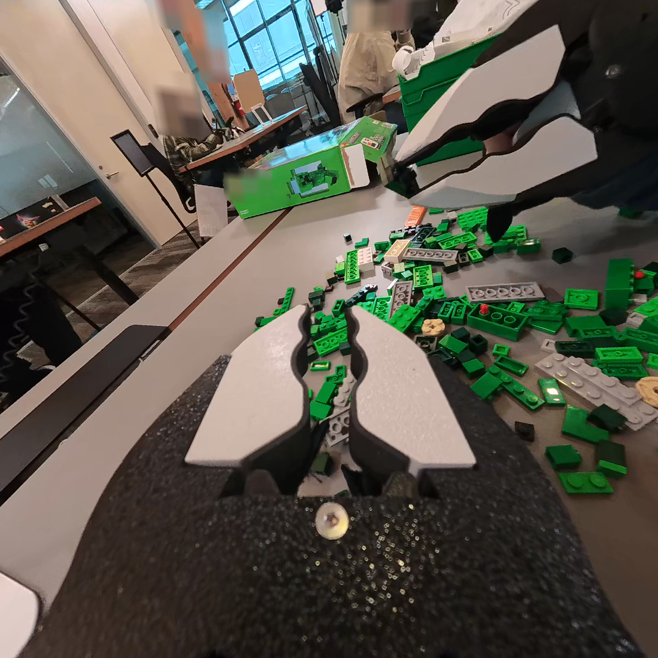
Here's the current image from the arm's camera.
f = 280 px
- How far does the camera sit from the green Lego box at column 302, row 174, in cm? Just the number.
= 50.5
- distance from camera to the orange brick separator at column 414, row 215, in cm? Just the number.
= 34.2
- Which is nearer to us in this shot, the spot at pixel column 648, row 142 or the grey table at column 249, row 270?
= spot at pixel column 648, row 142
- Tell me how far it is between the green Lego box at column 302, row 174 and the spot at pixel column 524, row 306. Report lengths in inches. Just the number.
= 17.7
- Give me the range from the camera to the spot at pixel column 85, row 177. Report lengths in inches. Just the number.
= 120.8
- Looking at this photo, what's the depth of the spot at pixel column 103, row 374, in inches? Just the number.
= 13.0
